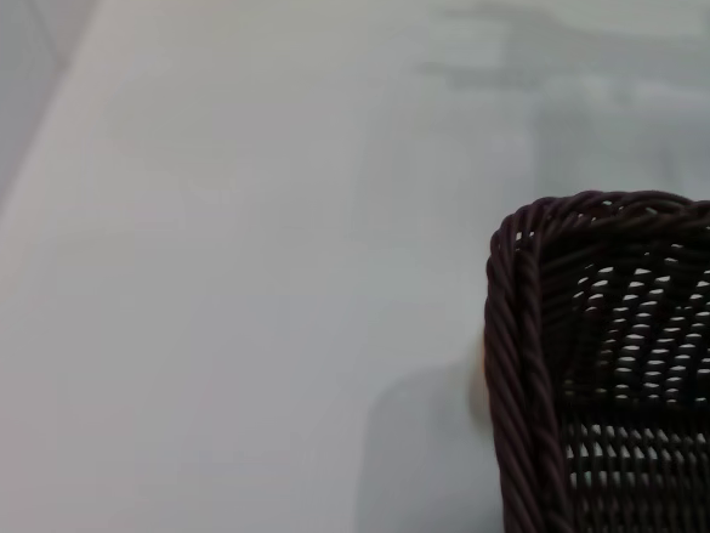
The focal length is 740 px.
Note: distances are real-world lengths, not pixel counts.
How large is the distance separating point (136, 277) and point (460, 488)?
22.2cm

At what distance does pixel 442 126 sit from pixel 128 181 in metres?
0.214

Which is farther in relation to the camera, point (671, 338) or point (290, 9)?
point (290, 9)

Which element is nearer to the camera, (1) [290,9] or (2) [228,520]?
(2) [228,520]

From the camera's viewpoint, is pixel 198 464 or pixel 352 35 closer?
pixel 198 464

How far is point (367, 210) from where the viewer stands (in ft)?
1.543

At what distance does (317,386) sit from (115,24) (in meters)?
0.351

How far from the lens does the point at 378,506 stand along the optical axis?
36.2 centimetres

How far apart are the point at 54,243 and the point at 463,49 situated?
1.049ft

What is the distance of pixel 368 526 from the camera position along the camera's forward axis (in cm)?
35.6

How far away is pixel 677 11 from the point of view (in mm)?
582

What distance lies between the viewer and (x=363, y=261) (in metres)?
0.447

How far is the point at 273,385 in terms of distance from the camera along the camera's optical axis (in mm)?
400

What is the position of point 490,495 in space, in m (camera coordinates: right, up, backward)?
(0.068, -0.115, -0.370)

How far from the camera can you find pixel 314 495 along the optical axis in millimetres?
365

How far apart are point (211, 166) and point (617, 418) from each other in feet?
0.960

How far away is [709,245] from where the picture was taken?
32.2 centimetres

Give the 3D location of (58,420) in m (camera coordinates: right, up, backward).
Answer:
(-0.155, -0.081, -0.390)

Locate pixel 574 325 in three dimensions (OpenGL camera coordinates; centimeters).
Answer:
(10.3, -2.8, -34.7)

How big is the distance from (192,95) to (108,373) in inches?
8.69

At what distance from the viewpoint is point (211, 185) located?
482mm
